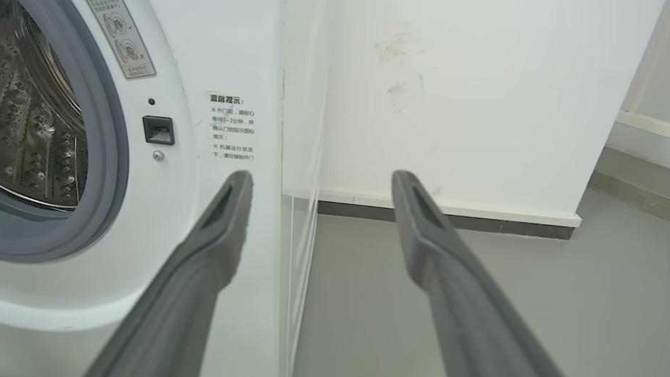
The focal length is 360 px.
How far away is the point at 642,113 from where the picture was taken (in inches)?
50.07

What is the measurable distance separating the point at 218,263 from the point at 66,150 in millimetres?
695

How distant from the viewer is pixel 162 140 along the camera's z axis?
270 mm

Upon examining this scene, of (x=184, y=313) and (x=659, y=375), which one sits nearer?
(x=184, y=313)

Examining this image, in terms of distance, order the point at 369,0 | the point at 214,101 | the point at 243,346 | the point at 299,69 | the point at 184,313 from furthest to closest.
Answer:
the point at 369,0, the point at 243,346, the point at 299,69, the point at 214,101, the point at 184,313

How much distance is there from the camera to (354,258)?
34.37 inches

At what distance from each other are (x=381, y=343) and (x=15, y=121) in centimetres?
72.2

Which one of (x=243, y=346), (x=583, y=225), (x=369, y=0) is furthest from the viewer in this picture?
(x=583, y=225)

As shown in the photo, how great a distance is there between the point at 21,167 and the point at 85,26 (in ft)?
1.328

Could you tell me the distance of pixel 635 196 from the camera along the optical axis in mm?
1157

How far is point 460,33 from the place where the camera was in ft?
2.511

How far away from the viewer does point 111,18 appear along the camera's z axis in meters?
0.224

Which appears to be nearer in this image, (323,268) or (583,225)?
(323,268)

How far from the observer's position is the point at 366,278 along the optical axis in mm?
822

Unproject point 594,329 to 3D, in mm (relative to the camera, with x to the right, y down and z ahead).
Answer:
(522, 285, 742)

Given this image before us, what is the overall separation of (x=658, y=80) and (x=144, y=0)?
1613mm

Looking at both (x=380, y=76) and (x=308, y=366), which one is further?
(x=380, y=76)

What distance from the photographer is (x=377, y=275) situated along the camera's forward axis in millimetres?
833

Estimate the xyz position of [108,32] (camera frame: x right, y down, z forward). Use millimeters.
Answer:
(-158, -109, 229)

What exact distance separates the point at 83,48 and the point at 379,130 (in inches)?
28.28

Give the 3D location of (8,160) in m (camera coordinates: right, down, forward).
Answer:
(-0.477, -0.039, 0.478)

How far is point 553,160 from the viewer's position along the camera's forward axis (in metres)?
0.883

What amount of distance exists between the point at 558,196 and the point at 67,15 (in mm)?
1046
